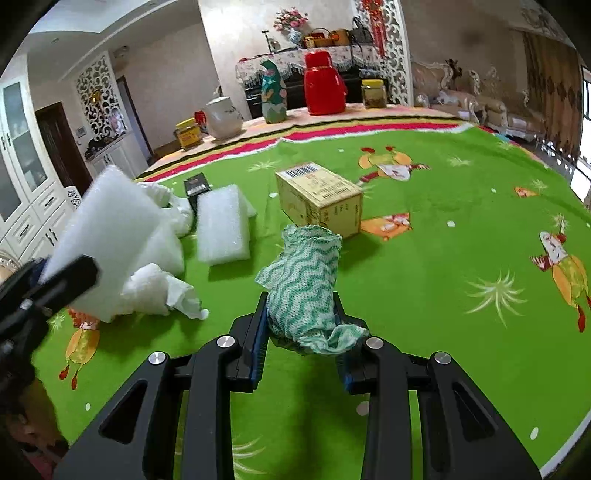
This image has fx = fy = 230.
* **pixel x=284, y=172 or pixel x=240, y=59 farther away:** pixel x=240, y=59
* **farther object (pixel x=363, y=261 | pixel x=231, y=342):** pixel x=363, y=261
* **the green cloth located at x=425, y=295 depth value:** 16.1 cm
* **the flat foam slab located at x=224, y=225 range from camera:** 22.3 cm
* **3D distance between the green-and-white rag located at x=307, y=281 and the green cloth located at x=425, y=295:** 11.9 cm
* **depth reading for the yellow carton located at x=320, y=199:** 19.5 cm
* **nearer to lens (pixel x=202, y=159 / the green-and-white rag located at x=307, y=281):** the green-and-white rag located at x=307, y=281
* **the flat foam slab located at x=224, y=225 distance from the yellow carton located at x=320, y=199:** 10.0 cm
